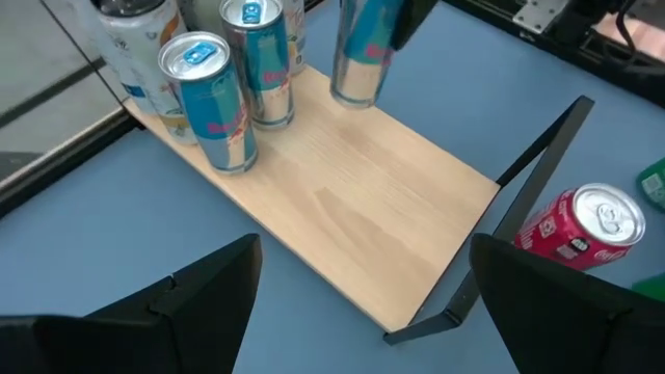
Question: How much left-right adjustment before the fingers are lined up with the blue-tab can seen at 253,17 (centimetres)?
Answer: 8.0 cm to the left

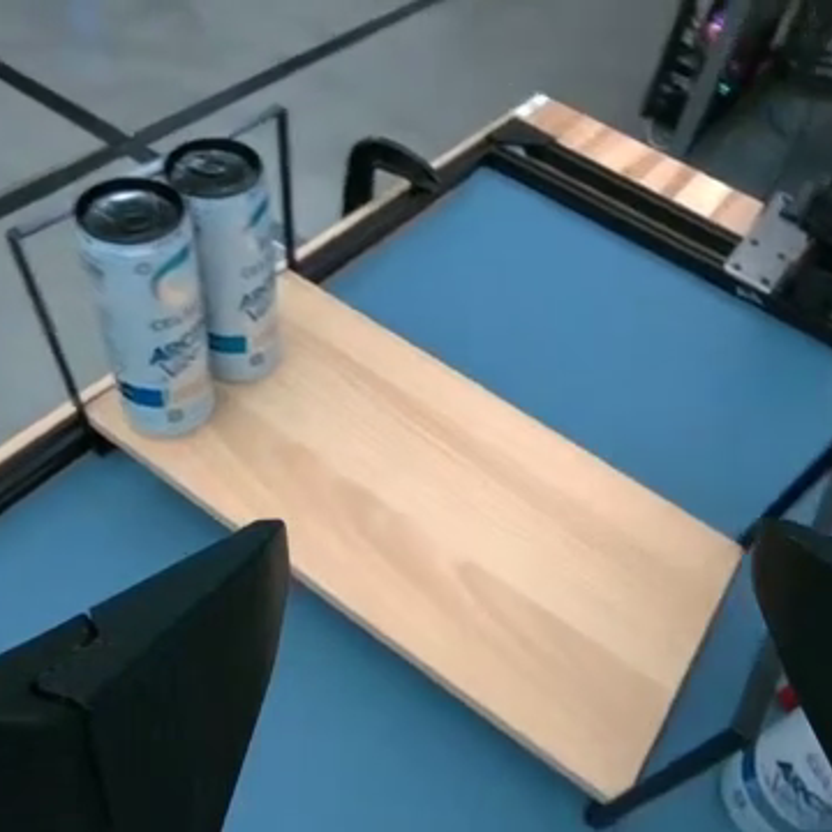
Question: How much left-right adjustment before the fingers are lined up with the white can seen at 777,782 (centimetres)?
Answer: 16.2 cm to the right

